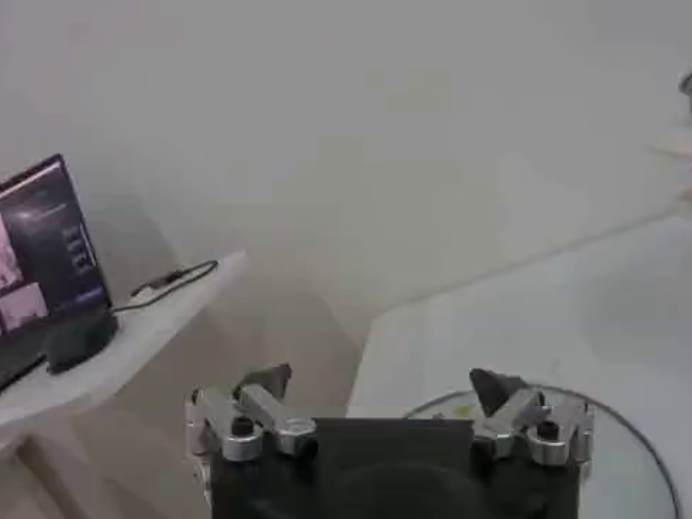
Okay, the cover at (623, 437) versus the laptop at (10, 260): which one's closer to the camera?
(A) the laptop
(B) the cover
(B)

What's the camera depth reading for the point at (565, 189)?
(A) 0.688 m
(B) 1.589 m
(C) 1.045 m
(A)

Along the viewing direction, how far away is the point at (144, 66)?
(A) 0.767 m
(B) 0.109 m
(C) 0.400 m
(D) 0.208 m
(A)

